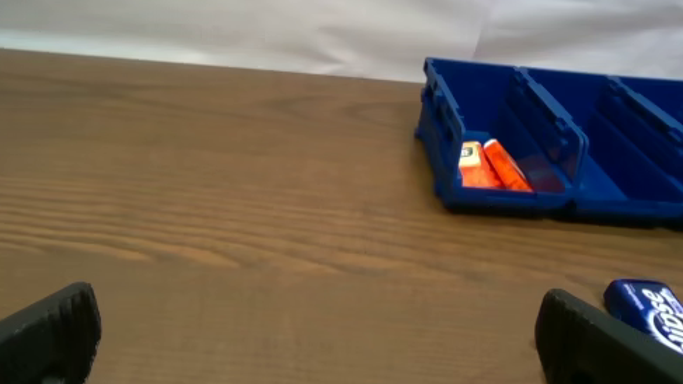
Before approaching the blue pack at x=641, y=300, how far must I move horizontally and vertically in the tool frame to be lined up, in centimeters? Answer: 20.5 to the right and 14.4 down
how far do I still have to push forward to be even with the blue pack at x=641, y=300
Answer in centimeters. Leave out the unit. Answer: 15.9
